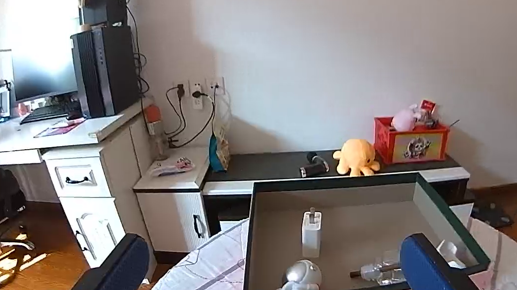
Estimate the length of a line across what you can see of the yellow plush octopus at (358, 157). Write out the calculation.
Real size ≈ 17.3 cm
Edges: (336, 164), (375, 152)
Size in pixels = sqrt((375 - 336)^2 + (164 - 152)^2) = 41 px
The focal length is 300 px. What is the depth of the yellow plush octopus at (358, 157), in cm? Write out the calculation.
Depth = focal length * real size / size in pixels = 300 * 17.3 / 41 = 126.6 cm
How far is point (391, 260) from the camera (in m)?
0.317
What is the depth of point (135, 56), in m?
1.346
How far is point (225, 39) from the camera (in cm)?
133.5
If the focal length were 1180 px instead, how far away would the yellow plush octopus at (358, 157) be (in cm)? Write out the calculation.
Depth = focal length * real size / size in pixels = 1180 * 17.3 / 41 = 497.9 cm
